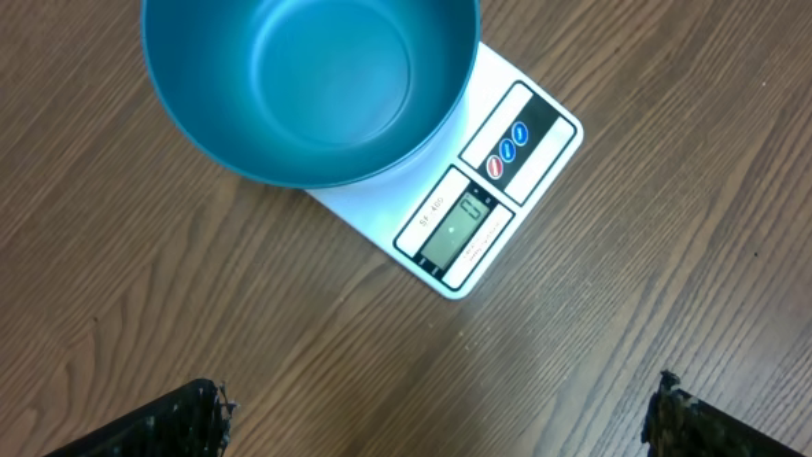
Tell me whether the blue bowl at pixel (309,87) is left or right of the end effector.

Left.

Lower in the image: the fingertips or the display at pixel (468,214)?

The fingertips.

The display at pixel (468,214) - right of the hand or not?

Yes.

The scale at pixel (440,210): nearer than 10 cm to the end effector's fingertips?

No.

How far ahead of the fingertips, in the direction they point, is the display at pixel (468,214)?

20.9 cm.

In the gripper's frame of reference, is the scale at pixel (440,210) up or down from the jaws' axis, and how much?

Down: 3.7 cm.

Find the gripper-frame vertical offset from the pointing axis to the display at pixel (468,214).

Down: 4.0 cm.

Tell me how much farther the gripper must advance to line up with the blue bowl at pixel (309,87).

22.7 cm.

